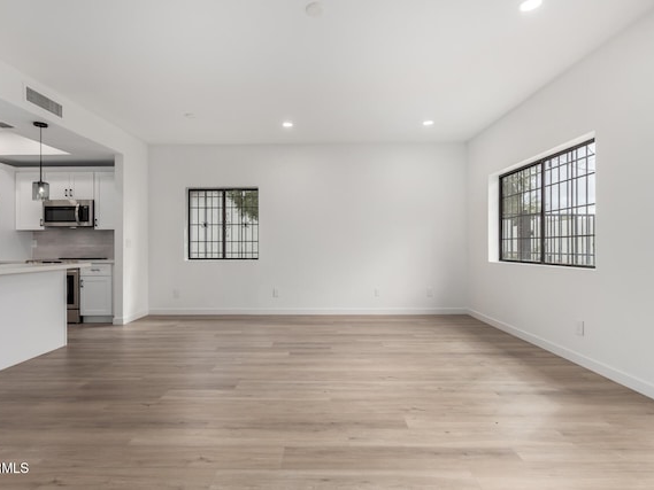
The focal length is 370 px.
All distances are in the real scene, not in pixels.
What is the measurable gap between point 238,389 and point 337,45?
116 inches

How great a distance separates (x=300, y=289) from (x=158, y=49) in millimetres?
4022

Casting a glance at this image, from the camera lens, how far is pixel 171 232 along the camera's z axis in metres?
6.11

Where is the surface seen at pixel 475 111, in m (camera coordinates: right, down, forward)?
(1.89, -1.71, 4.77)

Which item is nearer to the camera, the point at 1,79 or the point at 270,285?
the point at 1,79

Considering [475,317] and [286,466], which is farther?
[475,317]

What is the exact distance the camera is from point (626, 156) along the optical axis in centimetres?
302

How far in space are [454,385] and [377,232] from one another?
135 inches

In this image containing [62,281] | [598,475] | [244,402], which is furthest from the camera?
[62,281]

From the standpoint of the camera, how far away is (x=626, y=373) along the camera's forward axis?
301cm

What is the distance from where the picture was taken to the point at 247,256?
6.41m

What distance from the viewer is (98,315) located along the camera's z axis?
214 inches

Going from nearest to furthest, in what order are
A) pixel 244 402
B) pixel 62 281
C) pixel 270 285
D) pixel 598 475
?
1. pixel 598 475
2. pixel 244 402
3. pixel 62 281
4. pixel 270 285

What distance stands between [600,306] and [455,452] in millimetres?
2226

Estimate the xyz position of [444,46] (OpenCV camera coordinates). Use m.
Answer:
(1.00, -1.70, 3.17)

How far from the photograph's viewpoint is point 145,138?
227 inches

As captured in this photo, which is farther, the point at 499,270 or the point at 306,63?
the point at 499,270

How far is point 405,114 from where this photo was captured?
15.8ft

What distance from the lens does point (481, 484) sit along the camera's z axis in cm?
173

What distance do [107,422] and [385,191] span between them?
197 inches

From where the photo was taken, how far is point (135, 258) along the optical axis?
5.65m

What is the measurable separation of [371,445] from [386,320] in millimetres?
3711

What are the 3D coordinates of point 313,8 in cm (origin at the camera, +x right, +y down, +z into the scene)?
(-10, -169, 262)
